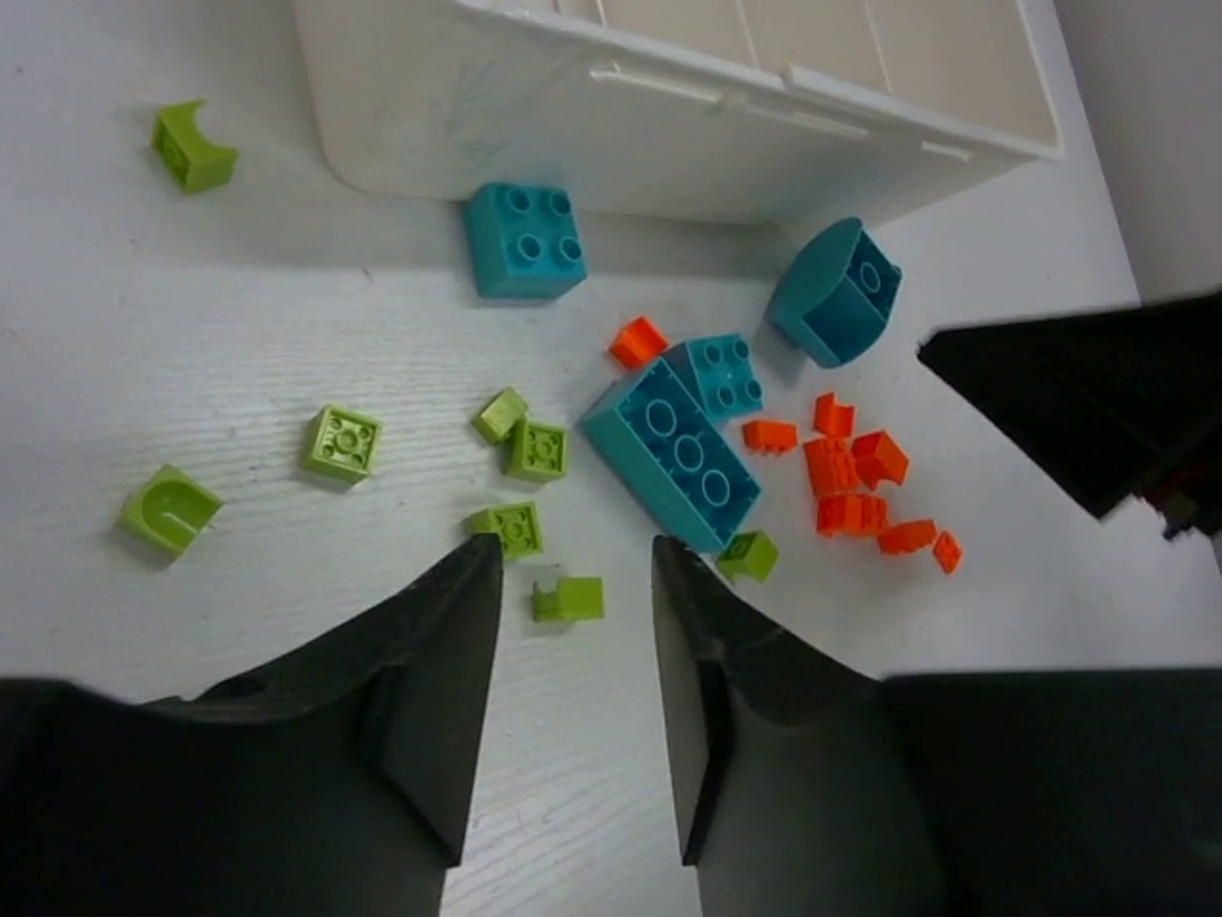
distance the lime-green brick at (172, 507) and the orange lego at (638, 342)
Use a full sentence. The lime-green brick at (172, 507) and the orange lego at (638, 342) sit about 16.4 centimetres from each other.
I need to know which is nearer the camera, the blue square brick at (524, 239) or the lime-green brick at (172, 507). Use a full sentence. Of the two, the blue square brick at (524, 239) and the lime-green brick at (172, 507), the one nearest the camera is the lime-green brick.
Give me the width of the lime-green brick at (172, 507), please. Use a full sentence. Side to side, the width of the lime-green brick at (172, 507) is about 1.6 centimetres.
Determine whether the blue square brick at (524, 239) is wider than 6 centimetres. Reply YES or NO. NO.
